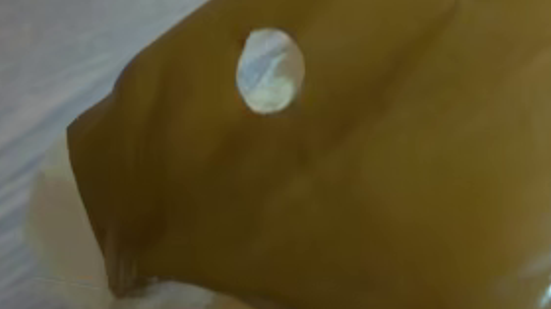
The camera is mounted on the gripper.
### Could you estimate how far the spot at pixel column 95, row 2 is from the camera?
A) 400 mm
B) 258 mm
A

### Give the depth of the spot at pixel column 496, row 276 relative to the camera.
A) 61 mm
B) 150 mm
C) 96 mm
A

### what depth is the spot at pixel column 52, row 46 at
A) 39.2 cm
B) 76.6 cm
A

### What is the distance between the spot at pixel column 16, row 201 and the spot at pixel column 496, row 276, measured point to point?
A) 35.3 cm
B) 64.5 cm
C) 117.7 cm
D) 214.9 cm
A

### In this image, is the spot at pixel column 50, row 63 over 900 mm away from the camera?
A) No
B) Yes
A

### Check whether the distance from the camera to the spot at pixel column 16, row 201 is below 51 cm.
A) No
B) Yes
B

